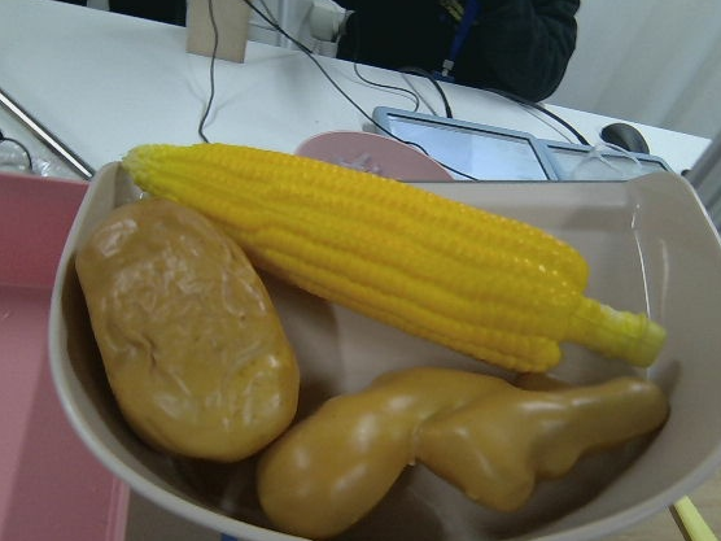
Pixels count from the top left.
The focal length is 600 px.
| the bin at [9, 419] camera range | 0.385 m |
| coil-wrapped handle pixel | coil-wrapped handle not found |
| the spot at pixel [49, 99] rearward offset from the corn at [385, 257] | 0.608 m |
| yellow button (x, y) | no yellow button in this image |
